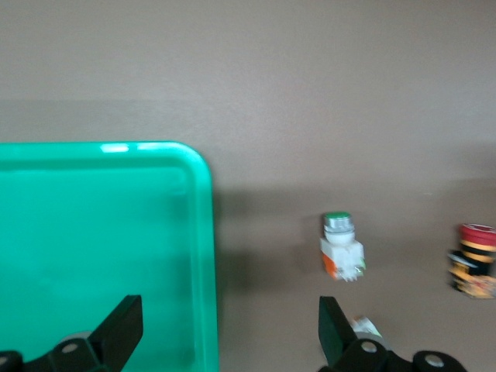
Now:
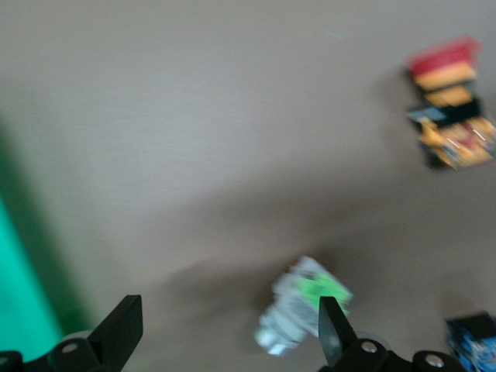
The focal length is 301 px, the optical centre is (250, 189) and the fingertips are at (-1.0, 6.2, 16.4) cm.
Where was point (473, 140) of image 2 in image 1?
[484, 285]
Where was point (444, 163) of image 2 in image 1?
[463, 290]
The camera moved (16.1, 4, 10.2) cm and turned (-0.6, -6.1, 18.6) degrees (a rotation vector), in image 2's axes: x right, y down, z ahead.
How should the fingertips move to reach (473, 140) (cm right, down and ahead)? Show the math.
Match in image 1: (484, 285)
Lens distortion: small
Without the rotation = (484, 285) rotated by (0.6, 6.1, -18.6) degrees = (560, 198)
Disparity in x = 560 − 473 = 87 px
Pixels from centre = 560 − 250 = 310 px
Depth = (focal length × move right − pixels from centre × move ahead) / disparity = (301 × 16.1 − 310 × 10.2) / 87 = (4846.1 − 3162) / 87 = 1684.1 / 87 = 19.4 cm
Right of the camera = (x − centre x) × depth / focal length = (473 − 250) × 19.4 / 301 = 14.4 cm
Down from the camera = (y − centre y) × depth / focal length = (140 − 189) × 19.4 / 301 = -3.2 cm
Offset = (right, down, depth) − fingertips = (14.4, -3.2, 19.4) − (-1.0, 6.2, 16.4) = (15.4, -9.4, 3.0) cm
Between the fingers? no
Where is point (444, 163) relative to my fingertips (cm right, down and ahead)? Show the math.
Match in image 1: (463, 290)
Lens distortion: small
Without the rotation = (463, 290) rotated by (0.6, 6.1, -18.6) degrees = (538, 211)
Disparity in x = 538 − 444 = 94 px
Pixels from centre = 538 − 250 = 288 px
Depth = (focal length × move right − pixels from centre × move ahead) / disparity = (301 × 16.1 − 288 × 10.2) / 94 = (4846.1 − 2937.6) / 94 = 1908.5 / 94 = 20.3 cm
Right of the camera = (x − centre x) × depth / focal length = (444 − 250) × 20.3 / 301 = 13.1 cm
Down from the camera = (y − centre y) × depth / focal length = (163 − 189) × 20.3 / 301 = -1.8 cm
Offset = (right, down, depth) − fingertips = (13.1, -1.8, 20.3) − (-1.0, 6.2, 16.4) = (14.1, -8.0, 3.9) cm
Between the fingers? no
